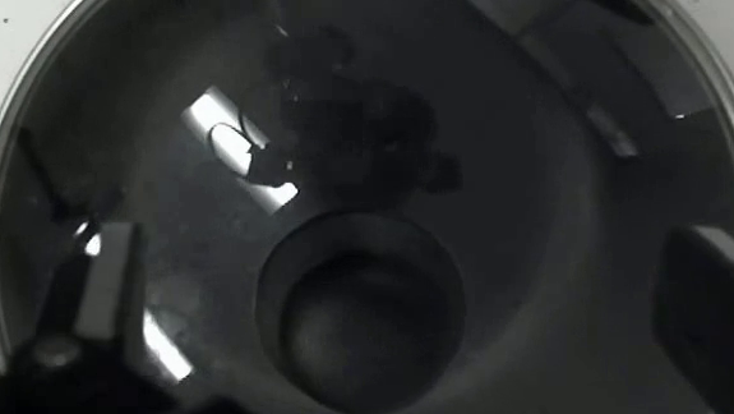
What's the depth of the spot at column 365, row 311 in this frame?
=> 0.243 metres.
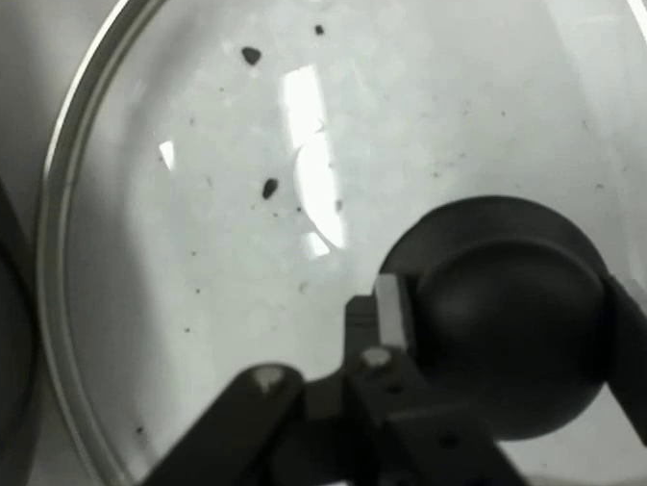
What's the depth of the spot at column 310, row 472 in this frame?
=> 0.117 metres.
